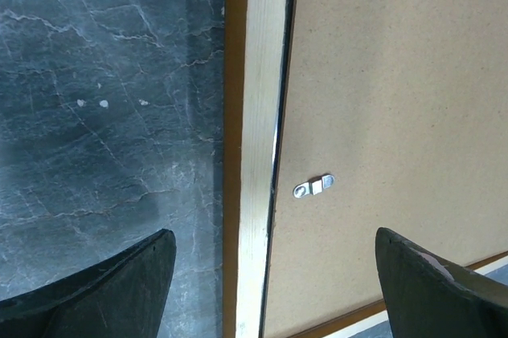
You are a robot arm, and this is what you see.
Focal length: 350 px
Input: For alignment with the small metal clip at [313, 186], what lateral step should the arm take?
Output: Close to 2.1 centimeters to the right.
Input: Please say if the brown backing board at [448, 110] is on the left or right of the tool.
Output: I'd say right.
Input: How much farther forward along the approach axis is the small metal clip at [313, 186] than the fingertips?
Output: Estimated 3.7 centimeters.
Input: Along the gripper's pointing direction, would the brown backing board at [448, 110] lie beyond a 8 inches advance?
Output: no
